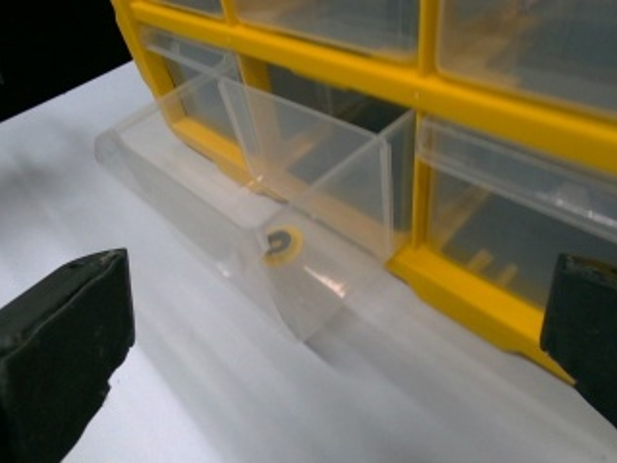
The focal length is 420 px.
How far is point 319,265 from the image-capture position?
17.4cm

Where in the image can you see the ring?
(280, 244)

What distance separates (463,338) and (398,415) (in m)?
0.051

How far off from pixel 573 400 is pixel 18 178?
459 mm

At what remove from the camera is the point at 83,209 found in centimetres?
33.6

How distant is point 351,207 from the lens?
17.0 centimetres

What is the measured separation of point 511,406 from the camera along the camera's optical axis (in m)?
0.185

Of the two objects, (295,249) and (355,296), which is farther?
(355,296)

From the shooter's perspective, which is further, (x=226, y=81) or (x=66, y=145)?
(x=66, y=145)

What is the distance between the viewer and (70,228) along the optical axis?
1.058 ft

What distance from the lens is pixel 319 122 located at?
0.191 metres

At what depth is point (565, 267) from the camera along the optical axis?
0.266 ft

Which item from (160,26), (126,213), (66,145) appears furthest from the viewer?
(66,145)

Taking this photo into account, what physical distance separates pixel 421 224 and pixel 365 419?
0.096 m

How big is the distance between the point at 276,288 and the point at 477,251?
0.098 metres

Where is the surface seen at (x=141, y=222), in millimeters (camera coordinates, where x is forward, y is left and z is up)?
(313, 126, 7)

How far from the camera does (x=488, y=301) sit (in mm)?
197

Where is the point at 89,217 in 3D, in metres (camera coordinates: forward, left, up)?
(0.328, 0.175, 0.012)
